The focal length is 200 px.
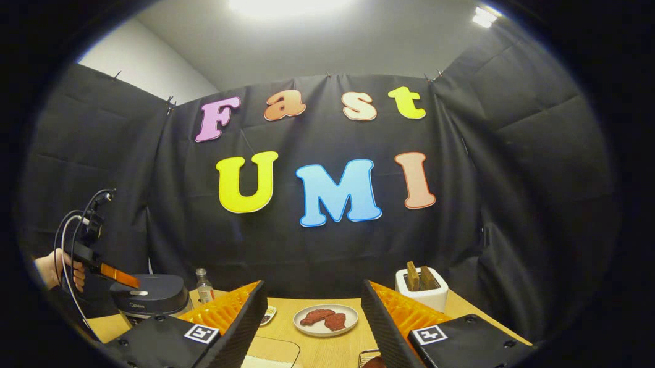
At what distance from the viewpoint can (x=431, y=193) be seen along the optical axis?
851 mm

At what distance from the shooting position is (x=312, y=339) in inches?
14.90

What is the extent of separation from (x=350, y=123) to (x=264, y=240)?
75.5 centimetres

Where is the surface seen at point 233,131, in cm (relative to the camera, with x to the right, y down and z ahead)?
(-47.8, -31.8, 91.2)

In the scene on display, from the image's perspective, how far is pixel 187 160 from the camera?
33.68 inches

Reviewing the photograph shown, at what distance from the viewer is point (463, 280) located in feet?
2.175

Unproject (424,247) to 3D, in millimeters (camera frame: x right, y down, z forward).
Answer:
(452, 321, 784)

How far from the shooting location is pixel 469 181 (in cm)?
80.7

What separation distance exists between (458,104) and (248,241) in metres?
1.414

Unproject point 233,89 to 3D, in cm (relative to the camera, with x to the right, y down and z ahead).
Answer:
(-57.3, -69.3, 101.6)

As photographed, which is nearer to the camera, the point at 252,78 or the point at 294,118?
the point at 294,118

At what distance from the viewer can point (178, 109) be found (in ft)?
3.163

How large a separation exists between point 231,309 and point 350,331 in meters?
0.532

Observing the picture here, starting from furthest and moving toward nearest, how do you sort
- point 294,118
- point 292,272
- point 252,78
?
point 252,78 > point 294,118 > point 292,272

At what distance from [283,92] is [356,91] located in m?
0.421

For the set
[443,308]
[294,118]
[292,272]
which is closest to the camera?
[443,308]

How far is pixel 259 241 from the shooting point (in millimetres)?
781

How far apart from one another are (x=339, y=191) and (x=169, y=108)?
1.375 m

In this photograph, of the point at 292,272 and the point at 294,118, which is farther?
the point at 294,118

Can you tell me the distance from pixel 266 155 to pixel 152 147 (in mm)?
810

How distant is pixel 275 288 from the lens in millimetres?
732

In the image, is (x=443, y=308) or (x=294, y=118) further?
(x=294, y=118)

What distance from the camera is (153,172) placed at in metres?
0.833
